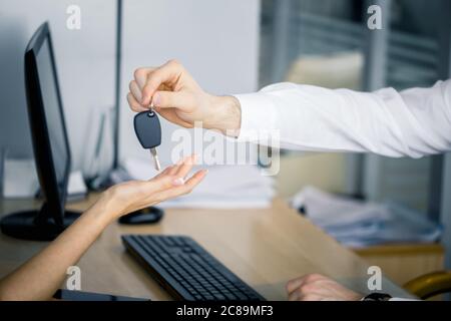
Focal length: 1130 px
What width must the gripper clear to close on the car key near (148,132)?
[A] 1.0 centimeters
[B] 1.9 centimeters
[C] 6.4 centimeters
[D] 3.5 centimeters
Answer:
D
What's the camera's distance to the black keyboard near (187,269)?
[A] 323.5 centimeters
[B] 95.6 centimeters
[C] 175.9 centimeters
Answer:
C
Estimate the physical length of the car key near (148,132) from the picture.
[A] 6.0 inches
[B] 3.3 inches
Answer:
B
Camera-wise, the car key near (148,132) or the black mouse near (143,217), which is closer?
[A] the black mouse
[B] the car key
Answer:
B
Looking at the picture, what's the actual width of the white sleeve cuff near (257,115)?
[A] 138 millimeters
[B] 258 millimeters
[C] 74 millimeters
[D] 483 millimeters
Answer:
C
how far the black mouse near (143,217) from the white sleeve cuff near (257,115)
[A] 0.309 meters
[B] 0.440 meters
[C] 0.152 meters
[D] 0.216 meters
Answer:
B
